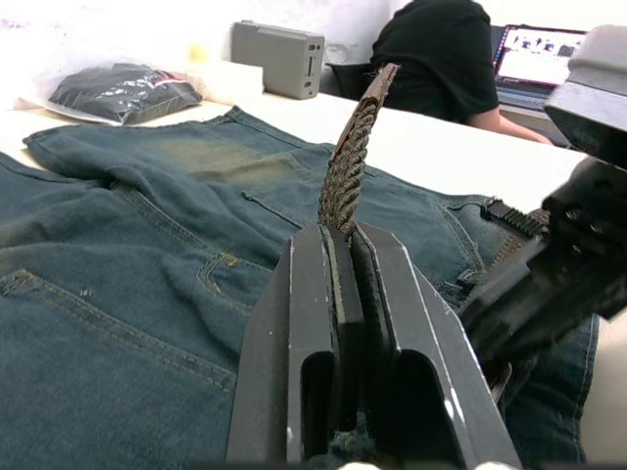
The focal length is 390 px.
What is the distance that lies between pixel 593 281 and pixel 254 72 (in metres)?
0.671

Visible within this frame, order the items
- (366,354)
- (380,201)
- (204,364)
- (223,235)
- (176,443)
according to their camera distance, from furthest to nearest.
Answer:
(380,201), (223,235), (204,364), (176,443), (366,354)

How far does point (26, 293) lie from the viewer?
0.703ft

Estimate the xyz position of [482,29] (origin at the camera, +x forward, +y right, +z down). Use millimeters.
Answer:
(968, 437, -520)

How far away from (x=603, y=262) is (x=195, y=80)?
0.676 meters

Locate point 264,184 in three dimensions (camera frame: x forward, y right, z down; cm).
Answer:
(37.5, -4.6, -4.8)

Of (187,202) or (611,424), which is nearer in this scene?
(611,424)

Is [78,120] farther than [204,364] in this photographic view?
Yes

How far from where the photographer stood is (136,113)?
1.684 ft

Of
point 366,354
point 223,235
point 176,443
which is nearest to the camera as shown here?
point 366,354

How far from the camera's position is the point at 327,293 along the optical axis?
0.065 m

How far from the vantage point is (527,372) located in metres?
0.187

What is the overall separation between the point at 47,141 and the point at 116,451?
1.187 ft

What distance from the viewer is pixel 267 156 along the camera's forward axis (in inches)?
17.90

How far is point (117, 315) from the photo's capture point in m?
0.209

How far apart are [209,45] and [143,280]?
0.667 metres

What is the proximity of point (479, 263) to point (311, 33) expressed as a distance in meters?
0.635

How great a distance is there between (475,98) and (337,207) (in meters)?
1.072

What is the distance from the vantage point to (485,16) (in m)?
0.969

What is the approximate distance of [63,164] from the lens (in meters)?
0.353

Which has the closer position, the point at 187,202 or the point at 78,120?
the point at 187,202

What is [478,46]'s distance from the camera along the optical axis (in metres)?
0.969

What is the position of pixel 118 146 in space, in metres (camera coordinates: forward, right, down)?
(0.416, -0.209, -0.095)
